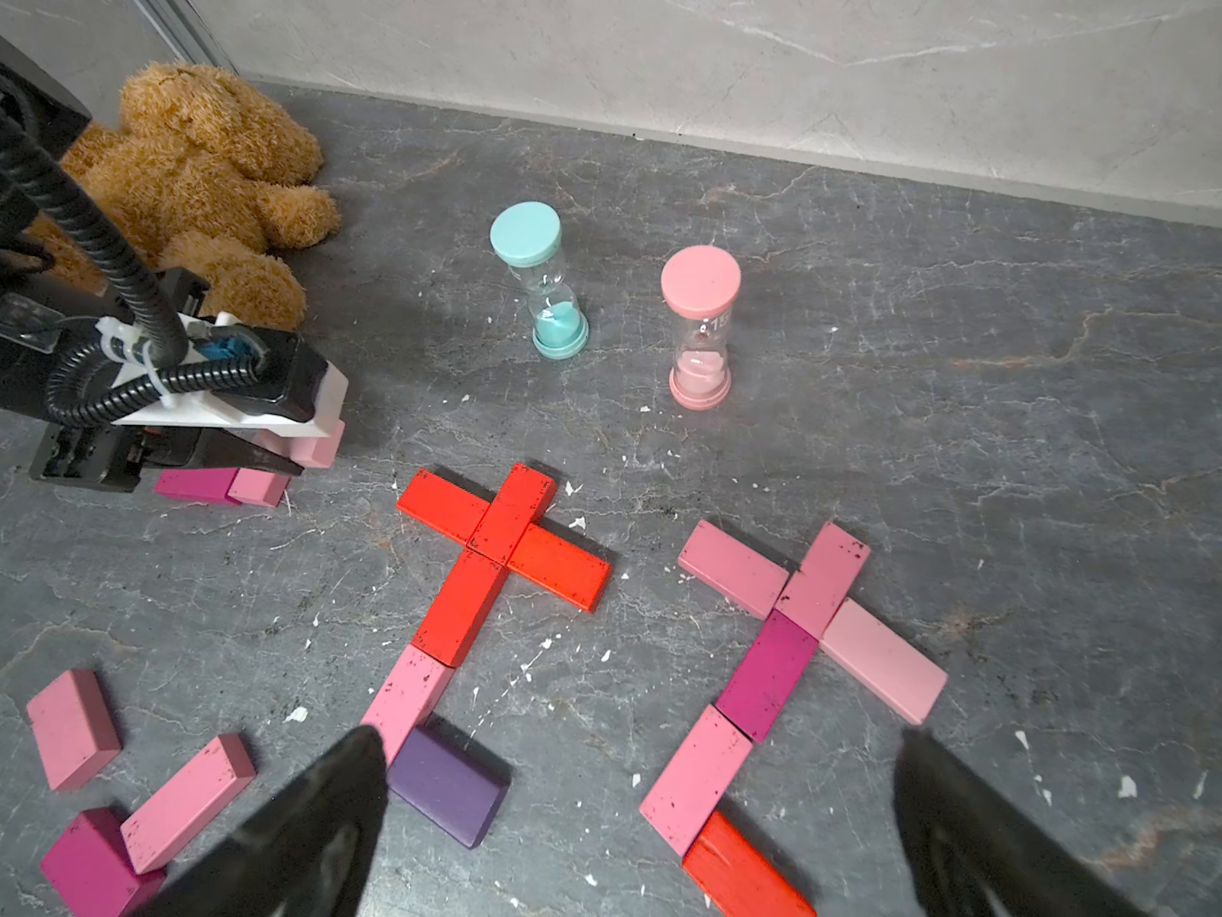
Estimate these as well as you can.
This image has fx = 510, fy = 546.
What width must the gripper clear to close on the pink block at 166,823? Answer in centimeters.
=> approximately 3.2 centimeters
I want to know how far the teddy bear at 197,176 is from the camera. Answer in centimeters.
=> approximately 42.8 centimeters
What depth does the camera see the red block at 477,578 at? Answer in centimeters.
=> approximately 31.4 centimeters
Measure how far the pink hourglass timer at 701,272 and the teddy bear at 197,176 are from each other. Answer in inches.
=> approximately 17.6 inches
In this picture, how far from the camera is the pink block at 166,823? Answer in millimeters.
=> approximately 280 millimeters
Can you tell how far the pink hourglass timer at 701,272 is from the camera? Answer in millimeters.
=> approximately 284 millimeters
